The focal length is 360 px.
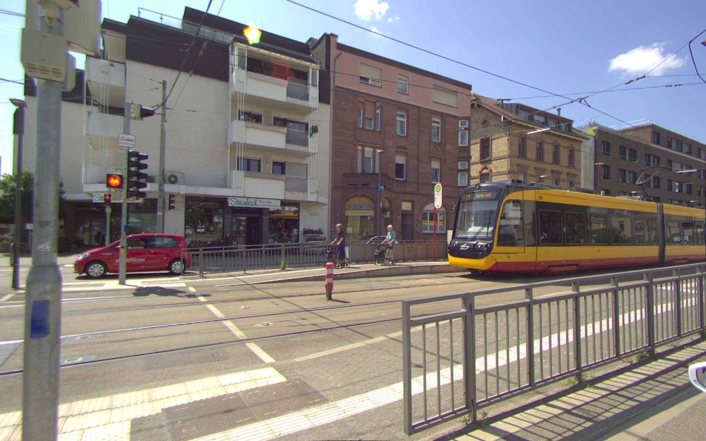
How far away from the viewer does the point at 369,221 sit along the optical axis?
85.7 feet

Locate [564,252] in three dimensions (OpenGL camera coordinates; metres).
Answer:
(8.21, -1.12, -14.21)

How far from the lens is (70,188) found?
2583 cm

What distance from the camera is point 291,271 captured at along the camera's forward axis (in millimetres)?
11911

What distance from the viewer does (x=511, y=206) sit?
1287cm

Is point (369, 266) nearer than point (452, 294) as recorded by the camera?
No

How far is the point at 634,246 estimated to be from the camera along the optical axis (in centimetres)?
1734

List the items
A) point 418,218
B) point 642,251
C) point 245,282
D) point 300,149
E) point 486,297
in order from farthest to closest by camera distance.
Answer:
point 418,218, point 300,149, point 642,251, point 245,282, point 486,297

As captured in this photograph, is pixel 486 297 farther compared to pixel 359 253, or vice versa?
pixel 359 253

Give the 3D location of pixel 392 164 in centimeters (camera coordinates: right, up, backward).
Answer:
(287, 445, -2840)

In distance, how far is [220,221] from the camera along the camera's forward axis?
21717 millimetres

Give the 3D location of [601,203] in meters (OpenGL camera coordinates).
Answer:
(10.76, 0.82, -15.87)

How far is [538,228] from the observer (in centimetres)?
1379

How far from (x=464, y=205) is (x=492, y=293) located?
5362 mm

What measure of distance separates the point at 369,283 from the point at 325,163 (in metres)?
16.1

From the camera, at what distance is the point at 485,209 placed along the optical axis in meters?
14.9

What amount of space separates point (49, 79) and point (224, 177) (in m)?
20.6

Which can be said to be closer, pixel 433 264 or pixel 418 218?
pixel 433 264

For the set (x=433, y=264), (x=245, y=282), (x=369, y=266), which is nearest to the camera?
(x=245, y=282)

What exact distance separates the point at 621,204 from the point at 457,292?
12677 mm

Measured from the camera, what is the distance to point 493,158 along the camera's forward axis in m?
37.3

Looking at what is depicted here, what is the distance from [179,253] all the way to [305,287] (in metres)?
6.16

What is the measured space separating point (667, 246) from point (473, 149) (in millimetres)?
22307
